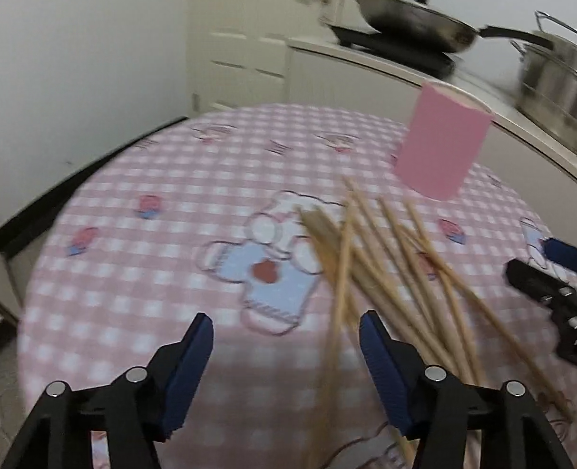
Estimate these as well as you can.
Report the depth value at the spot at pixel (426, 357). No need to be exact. Approx. 16 centimetres.
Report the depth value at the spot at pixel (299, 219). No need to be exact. Approx. 23 centimetres.
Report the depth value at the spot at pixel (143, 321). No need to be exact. Approx. 16 centimetres.
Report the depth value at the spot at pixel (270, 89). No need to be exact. Approx. 123 centimetres.
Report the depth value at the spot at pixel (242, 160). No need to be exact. Approx. 29 centimetres.
